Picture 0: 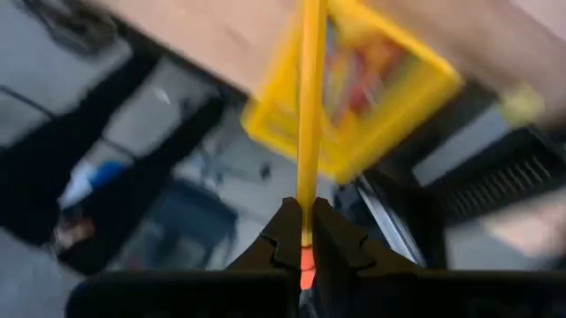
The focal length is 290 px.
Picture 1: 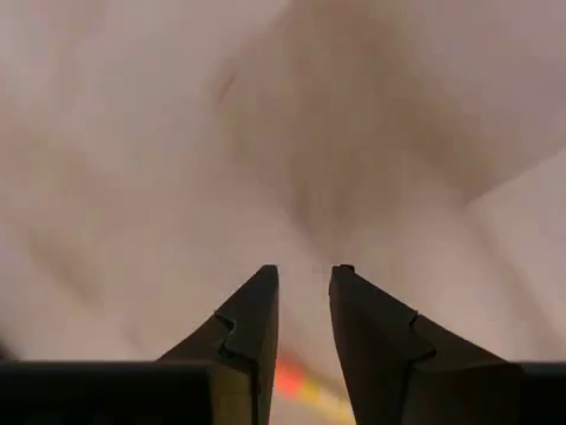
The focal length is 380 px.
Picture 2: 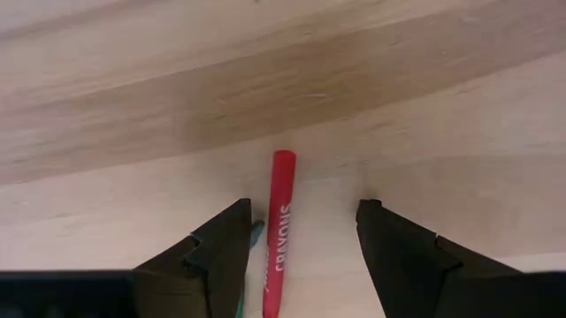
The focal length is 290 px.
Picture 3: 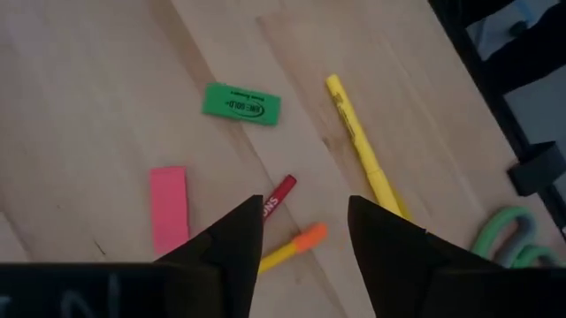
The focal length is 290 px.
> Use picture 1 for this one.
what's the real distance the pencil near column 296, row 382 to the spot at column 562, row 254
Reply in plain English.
That's roughly 4.1in.
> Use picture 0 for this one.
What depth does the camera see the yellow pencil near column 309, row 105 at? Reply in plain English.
I'd say 3.6in.
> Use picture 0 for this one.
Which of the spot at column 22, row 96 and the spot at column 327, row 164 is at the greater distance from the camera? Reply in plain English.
the spot at column 22, row 96
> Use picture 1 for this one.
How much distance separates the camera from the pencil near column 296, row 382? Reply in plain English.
It's roughly 6.1in from the lens.
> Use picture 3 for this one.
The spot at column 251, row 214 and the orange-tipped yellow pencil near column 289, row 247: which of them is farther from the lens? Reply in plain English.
The orange-tipped yellow pencil near column 289, row 247 is further.
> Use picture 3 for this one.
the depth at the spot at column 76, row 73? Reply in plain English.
6.7in.
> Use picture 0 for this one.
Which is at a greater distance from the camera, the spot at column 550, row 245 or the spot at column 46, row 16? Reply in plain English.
The farther one is the spot at column 550, row 245.
